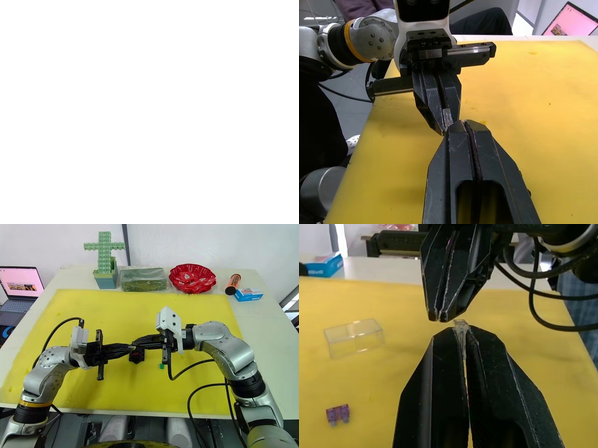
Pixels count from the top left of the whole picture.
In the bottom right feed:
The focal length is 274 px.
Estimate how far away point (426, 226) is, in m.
0.167
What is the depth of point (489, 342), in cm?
8.1
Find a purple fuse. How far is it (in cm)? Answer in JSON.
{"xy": [338, 412], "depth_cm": 23.5}
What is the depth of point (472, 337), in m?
0.084
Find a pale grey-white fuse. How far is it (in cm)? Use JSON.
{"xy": [461, 327], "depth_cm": 9.5}
